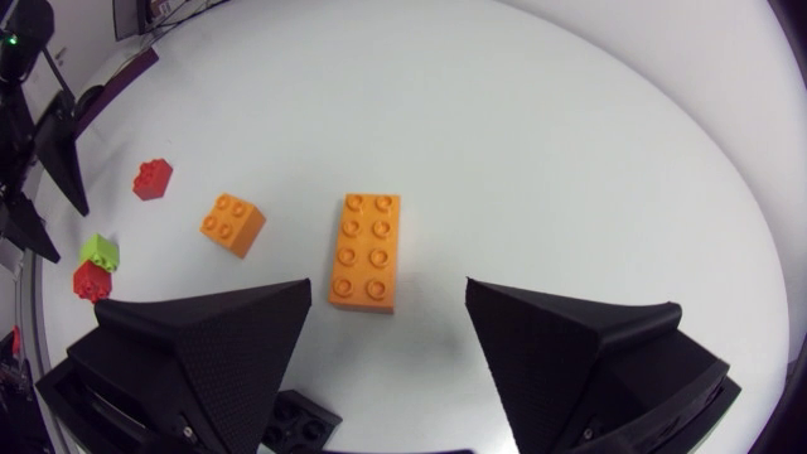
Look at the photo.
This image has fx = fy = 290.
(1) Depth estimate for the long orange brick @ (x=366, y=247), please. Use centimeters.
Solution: Maybe 14.5 centimetres.
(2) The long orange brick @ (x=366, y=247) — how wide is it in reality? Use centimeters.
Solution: Just about 3.0 centimetres.
